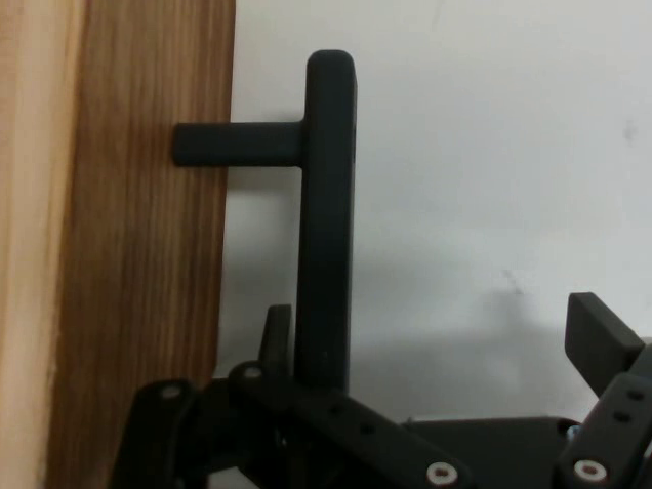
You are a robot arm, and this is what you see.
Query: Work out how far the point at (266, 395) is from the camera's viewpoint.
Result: around 12.5 cm
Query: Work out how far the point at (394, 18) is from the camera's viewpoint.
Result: around 23.7 cm
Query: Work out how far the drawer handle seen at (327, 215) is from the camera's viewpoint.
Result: around 16.4 cm
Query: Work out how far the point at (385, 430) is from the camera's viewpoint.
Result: around 10.6 cm
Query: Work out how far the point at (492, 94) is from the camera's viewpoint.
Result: around 22.9 cm
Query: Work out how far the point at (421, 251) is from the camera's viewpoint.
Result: around 22.3 cm
